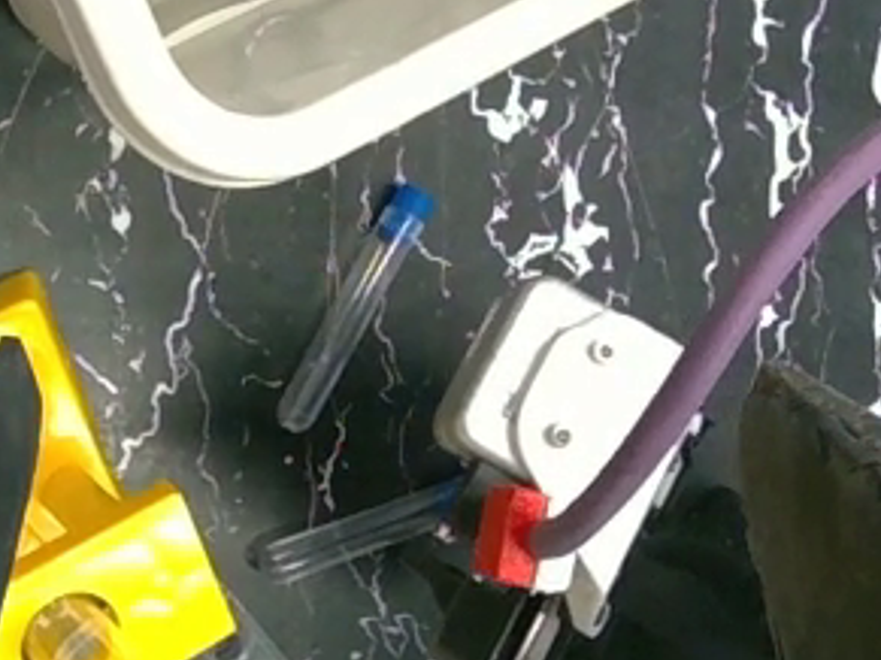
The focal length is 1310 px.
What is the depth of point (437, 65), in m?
0.252
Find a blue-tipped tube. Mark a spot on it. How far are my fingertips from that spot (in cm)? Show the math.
Where the fingertips would meet: at (376, 369), depth ≈ 14.9 cm
Blue-tipped tube: at (407, 201), depth ≈ 41.4 cm
Ahead = object depth - fingertip depth = 41.4 - 14.9 = 26.5 cm
Right of the fingertips ≈ 0.5 cm
Down from the fingertips ≈ -2.1 cm
Total distance = sqrt(ahead^2 + right^2 + down^2) = sqrt(26.5^2 + 0.5^2 + (-2.1)^2) = 26.6 cm
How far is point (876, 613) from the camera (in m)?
0.104
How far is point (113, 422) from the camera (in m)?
0.379
